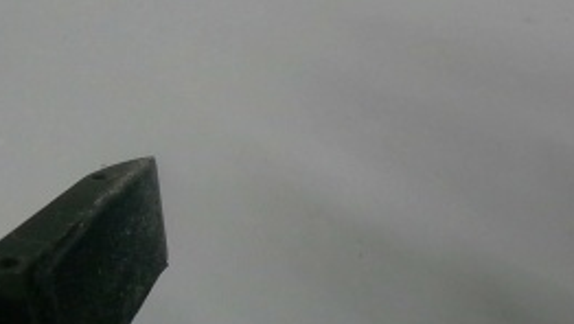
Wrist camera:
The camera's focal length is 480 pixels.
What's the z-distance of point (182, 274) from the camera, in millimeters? Around 138 mm.
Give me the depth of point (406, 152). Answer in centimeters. Around 14.1 cm.
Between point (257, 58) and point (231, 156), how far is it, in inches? Around 1.5 in.
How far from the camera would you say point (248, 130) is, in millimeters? Around 156 mm.
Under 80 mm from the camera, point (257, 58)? No.
